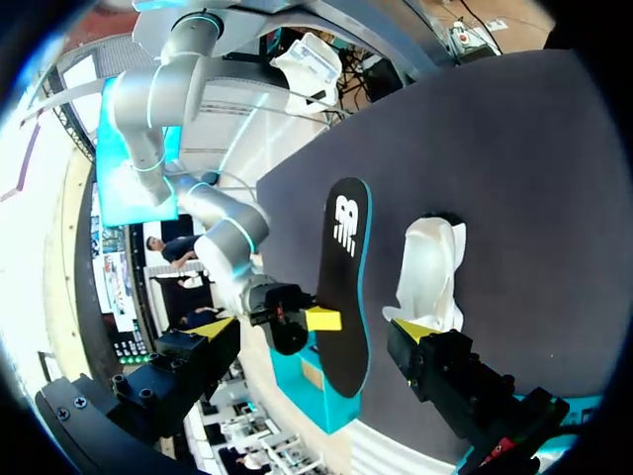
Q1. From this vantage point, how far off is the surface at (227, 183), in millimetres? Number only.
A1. 4448

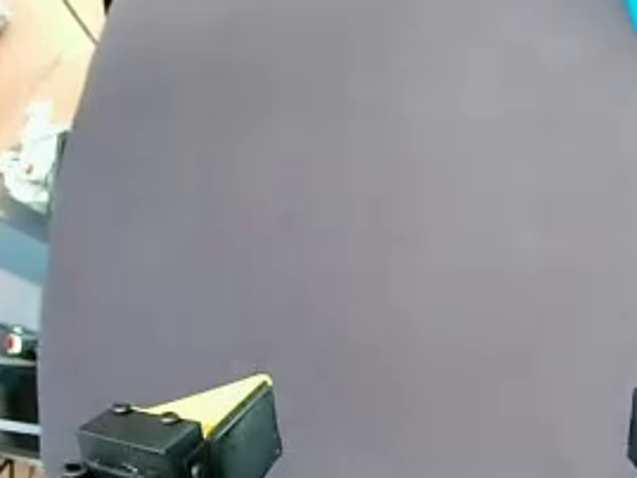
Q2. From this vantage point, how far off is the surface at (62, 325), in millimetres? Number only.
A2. 459

